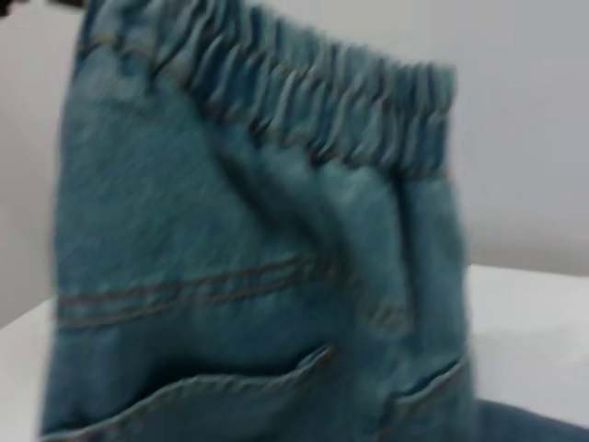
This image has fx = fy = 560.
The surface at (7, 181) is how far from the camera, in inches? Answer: Close to 41.3 in.
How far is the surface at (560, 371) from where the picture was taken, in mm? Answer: 318 mm, roughly.
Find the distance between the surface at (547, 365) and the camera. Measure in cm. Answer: The depth is 32.6 cm.
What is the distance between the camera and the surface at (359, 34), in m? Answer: Roughly 0.441 m.
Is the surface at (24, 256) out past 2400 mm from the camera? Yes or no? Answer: no
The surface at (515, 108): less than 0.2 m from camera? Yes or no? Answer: no
